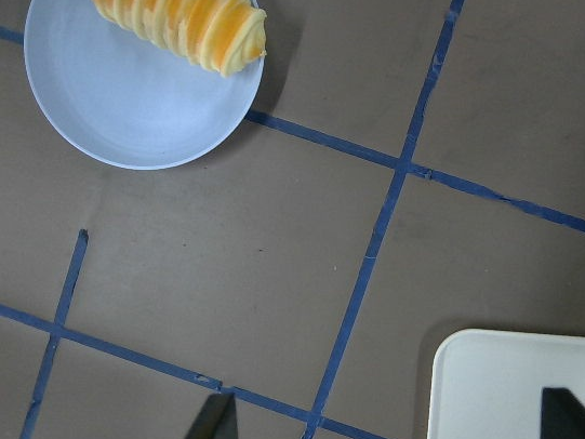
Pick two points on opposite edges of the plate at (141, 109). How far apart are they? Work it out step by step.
Actual size ~ 18.6 cm
Opposite edges: (26, 22), (226, 136)
Size in pixels = sqrt((226 - 26)**2 + (136 - 22)**2) = 230 px
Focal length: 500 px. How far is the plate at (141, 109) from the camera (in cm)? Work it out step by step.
Distance from the camera = focal length * actual size / size in pixels = 500 * 18.6 / 230 = 40.4 cm
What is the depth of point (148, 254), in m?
0.43
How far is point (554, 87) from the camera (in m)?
0.41
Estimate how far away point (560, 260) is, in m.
0.42
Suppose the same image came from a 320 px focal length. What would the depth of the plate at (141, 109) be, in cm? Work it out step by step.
Distance from the camera = focal length * actual size / size in pixels = 320 * 18.6 / 230 = 25.9 cm
